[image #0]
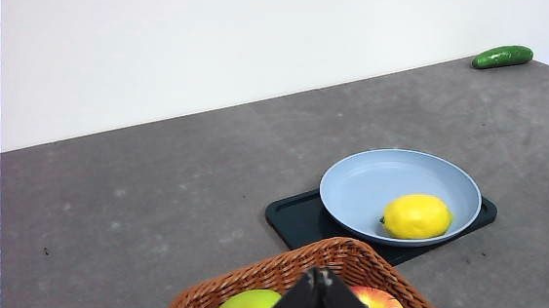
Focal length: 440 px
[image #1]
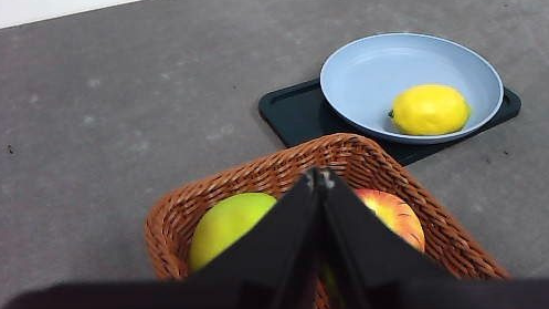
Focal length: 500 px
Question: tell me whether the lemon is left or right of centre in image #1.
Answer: Right

